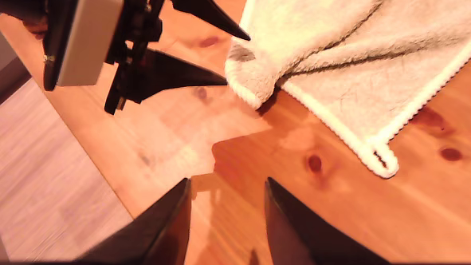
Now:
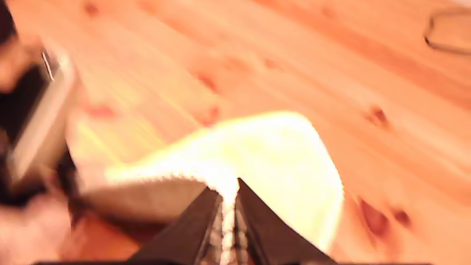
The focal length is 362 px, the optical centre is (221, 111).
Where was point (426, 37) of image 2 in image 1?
out of view
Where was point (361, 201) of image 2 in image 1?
out of view
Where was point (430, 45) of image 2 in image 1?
out of view
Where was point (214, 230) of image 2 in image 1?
moved
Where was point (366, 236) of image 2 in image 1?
out of view
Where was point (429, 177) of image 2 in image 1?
out of view
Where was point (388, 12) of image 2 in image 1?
out of view
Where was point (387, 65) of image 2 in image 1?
out of view
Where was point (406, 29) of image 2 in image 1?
out of view
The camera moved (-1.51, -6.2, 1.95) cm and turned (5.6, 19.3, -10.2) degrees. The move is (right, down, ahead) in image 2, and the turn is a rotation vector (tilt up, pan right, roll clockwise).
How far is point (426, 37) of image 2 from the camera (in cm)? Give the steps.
Same point in image 1: out of view, so can't triangulate
Estimated depth ≈ 53.2 cm
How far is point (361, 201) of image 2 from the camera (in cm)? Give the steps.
Same point in image 1: out of view, so can't triangulate
Estimated depth ≈ 35.7 cm
